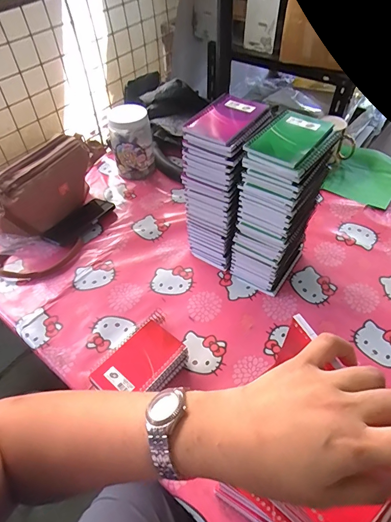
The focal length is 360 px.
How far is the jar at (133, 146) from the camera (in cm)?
92.7
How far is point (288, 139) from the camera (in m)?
0.530
